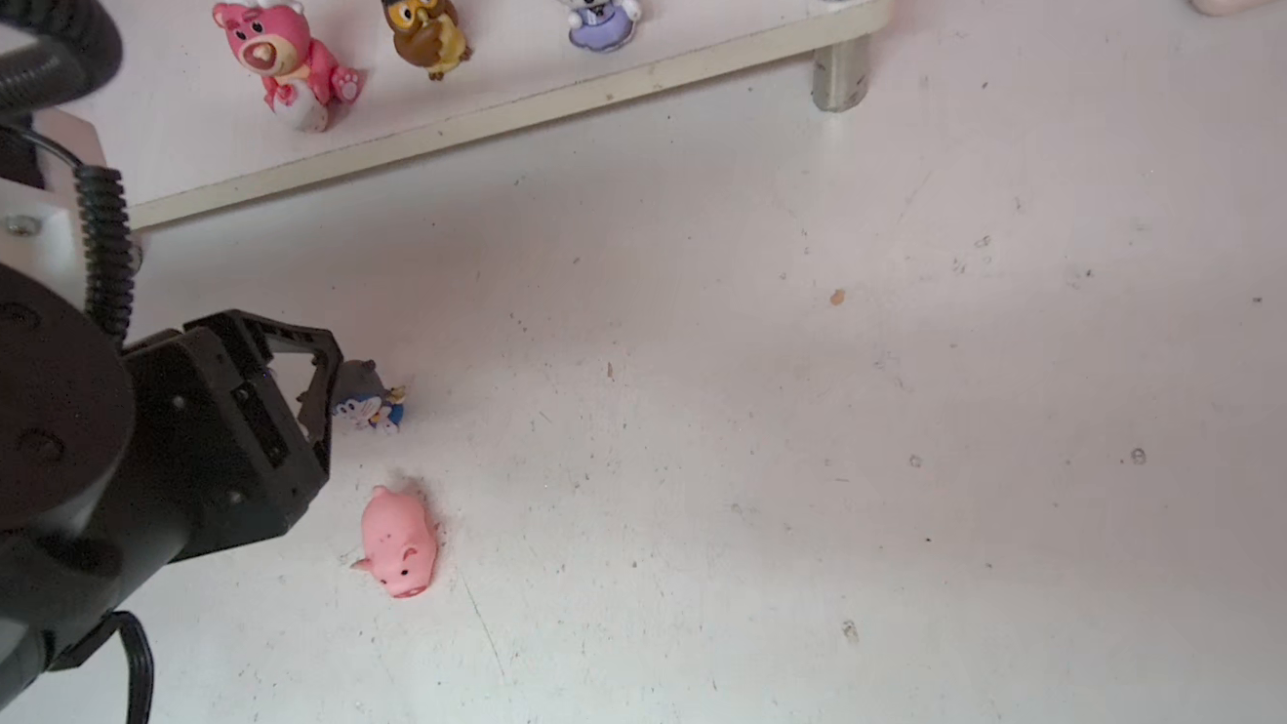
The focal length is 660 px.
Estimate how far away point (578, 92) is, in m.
0.30
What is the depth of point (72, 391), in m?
0.12
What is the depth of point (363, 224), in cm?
40.2
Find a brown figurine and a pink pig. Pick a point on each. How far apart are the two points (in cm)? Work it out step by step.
Brown figurine: at (425, 22), depth ≈ 29.4 cm
Pink pig: at (399, 535), depth ≈ 31.3 cm
Difference in the image plane ≈ 21.8 cm
Depth difference = 31.3 - 29.4 = 1.9 cm
Distance = sqrt(difference in the image plane^2 + depth difference^2) = sqrt(21.8^2 + 1.9^2) = 21.9 cm
